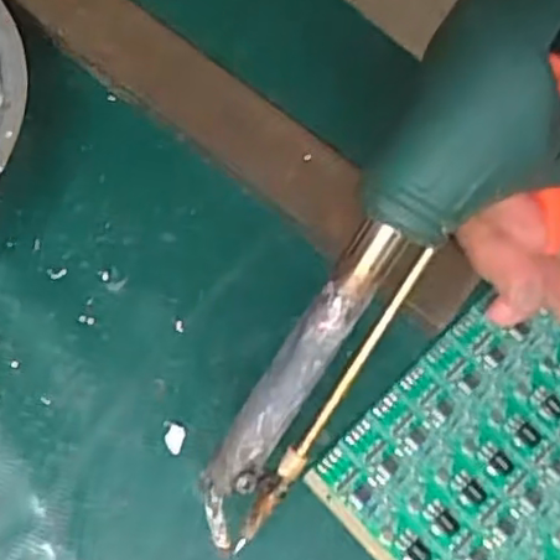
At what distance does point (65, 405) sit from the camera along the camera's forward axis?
25.3 cm

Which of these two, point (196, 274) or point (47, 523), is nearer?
point (47, 523)

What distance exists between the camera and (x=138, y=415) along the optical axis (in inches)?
10.08

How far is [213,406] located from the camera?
10.33 inches

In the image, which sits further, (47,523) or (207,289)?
(207,289)

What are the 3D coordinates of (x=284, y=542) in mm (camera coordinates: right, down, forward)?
(0, 84, 253)

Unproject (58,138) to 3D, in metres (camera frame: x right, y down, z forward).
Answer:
(-0.086, -0.055, 0.278)

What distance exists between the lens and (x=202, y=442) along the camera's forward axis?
25.8cm

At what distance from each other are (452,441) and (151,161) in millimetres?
144

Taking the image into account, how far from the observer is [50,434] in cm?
25.0

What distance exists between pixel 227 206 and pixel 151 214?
0.028 meters

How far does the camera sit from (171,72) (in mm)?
272

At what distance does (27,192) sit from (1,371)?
6.7cm

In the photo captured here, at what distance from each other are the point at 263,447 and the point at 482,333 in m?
0.107

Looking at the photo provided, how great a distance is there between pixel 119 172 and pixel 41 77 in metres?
0.050

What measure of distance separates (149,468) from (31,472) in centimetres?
3.9

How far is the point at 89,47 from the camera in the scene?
10.66 inches

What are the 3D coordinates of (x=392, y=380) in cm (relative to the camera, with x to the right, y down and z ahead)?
(3.7, 3.4, 27.1)

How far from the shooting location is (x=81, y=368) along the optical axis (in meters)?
0.257

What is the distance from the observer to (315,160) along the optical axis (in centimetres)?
27.1
